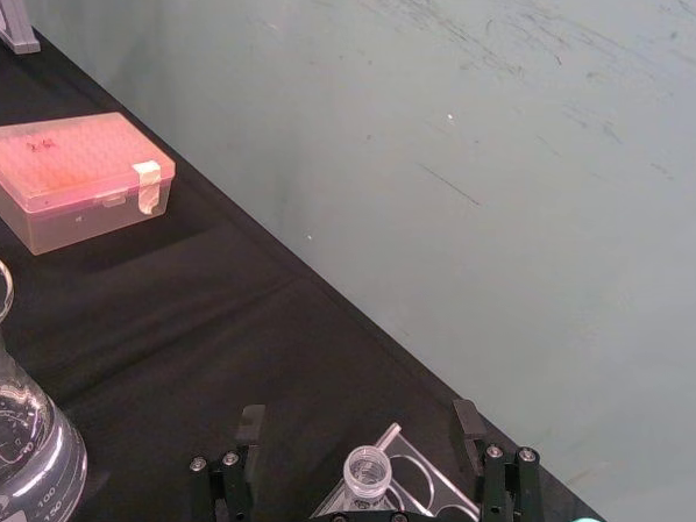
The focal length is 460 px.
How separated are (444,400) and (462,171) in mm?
395

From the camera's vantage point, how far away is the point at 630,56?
0.515 m

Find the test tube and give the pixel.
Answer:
(368,469)

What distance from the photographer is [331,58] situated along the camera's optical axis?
72.5 centimetres

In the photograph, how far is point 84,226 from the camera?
0.338m

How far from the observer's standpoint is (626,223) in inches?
22.91

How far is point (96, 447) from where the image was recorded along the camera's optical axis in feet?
0.849

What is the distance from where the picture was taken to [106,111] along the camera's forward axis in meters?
0.471

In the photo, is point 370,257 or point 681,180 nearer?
point 681,180

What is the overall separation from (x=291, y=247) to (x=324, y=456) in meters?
0.674

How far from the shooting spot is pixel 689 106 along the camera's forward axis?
50.1 cm

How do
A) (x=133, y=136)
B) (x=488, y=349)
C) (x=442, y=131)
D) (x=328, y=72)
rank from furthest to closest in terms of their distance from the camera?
(x=488, y=349)
(x=328, y=72)
(x=442, y=131)
(x=133, y=136)

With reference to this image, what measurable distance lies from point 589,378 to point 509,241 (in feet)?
0.793

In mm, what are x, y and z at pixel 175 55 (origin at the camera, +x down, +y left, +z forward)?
(-426, 357, 928)

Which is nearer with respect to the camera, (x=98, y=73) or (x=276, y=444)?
(x=276, y=444)

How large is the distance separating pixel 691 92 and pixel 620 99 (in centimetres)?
6.5

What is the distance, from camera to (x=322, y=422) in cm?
33.4

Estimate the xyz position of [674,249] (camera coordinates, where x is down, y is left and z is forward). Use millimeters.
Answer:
(-14, -396, 562)
